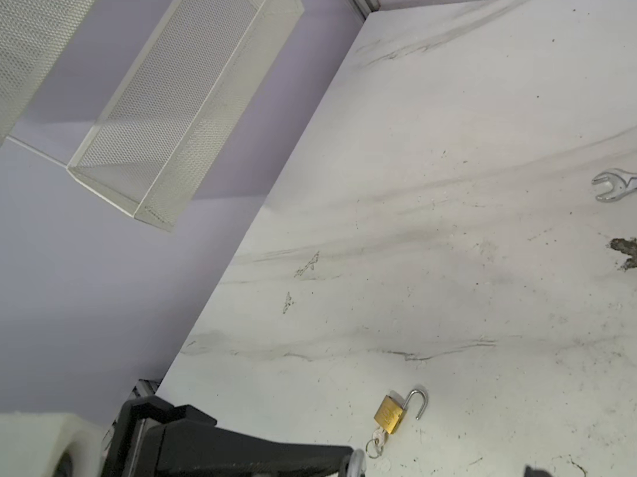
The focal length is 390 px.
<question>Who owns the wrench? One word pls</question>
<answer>Unknown</answer>
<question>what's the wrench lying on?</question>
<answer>a white marble-look surface</answer>
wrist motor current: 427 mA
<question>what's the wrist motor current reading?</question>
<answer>427 mA</answer>
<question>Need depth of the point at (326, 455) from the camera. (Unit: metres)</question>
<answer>approximately 0.168 m</answer>
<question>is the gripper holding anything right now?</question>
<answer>It doesn't appear to be holding anything, though the tip is close to the keys on the padlock.</answer>
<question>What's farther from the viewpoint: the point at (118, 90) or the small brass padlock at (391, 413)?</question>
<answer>the point at (118, 90)</answer>
